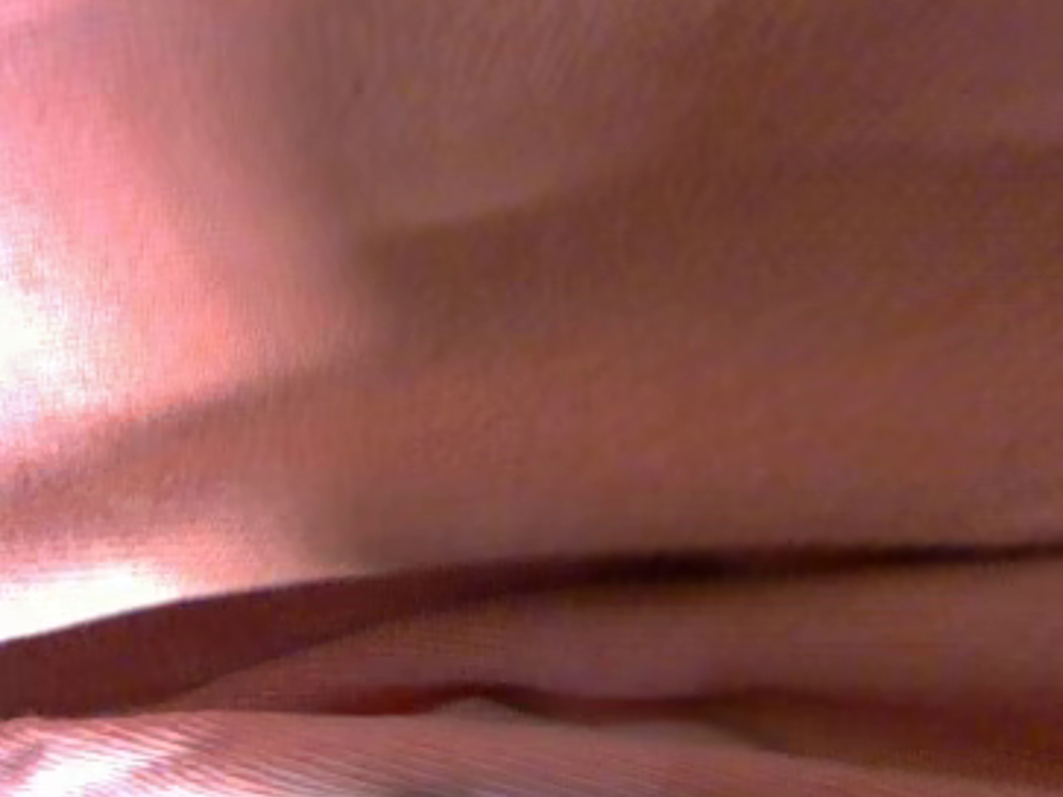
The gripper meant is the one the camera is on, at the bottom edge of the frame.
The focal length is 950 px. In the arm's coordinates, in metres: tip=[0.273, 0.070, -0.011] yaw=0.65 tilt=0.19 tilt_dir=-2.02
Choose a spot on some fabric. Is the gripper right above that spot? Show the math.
Fabric: pixel (680, 376)
Spot straight below the gripper: (598, 741)
Offset right in the picture ≈ 0.005 m
Offset up in the picture ≈ 0.039 m
Picture right, in the arm's axes = (cos(yaw), sin(yaw)) = (cos(0.65), sin(0.65)) = (0.796, 0.605)
Picture up, in the arm's axes = (-sin(yaw), cos(yaw)) = (-0.605, 0.796)
Move = offset right × picture right + offset up × picture up = 0.005 × (0.796, 0.605) + 0.039 × (-0.605, 0.796) = (-0.020, 0.034) m
Goal = tip + move = (0.273, 0.070) + (-0.020, 0.034) = (0.253, 0.104) m
Length of the move = √((-0.020)² + 0.034²) = 0.039 m
Lined up (within 0.02 m)? 0.039 ≥ 0.02, so no
